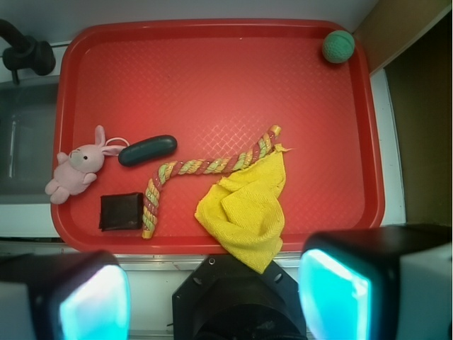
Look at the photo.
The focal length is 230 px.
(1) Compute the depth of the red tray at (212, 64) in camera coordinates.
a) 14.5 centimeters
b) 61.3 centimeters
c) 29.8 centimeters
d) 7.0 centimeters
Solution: c
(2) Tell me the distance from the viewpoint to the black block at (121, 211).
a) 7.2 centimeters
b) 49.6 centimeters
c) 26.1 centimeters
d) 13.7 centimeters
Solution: c
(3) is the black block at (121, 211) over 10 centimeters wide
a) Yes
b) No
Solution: b
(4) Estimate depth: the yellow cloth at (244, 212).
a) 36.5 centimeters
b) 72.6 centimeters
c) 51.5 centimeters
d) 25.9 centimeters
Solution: d
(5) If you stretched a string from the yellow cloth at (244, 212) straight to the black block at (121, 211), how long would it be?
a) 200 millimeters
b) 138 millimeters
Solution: b
